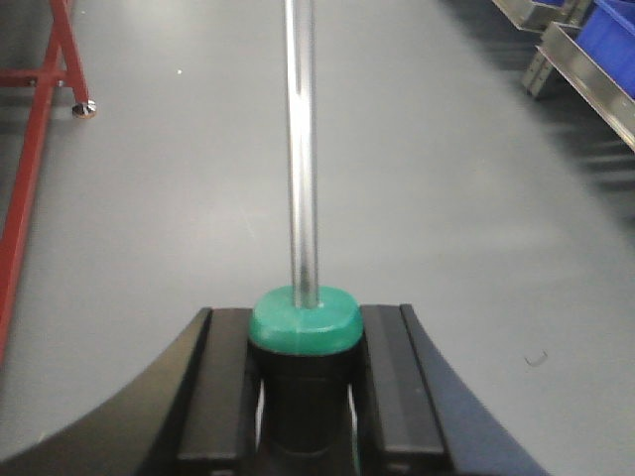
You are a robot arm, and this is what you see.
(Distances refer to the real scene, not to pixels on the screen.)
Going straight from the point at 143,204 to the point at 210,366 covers one hundred forty-one centimetres.
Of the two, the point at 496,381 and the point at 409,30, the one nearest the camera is the point at 496,381.
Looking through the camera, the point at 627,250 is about one hundred sixty-one centimetres away.
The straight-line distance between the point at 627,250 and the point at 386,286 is eighty-six centimetres.
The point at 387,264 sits one hundred forty-two centimetres from the camera.
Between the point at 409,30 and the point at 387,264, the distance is one hundred thirty-eight centimetres.
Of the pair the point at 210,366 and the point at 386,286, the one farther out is the point at 386,286.
